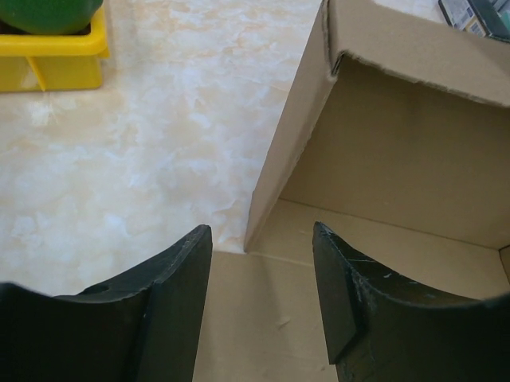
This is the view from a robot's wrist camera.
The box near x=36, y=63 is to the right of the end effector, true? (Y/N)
N

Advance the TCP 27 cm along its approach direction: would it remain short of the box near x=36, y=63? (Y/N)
N

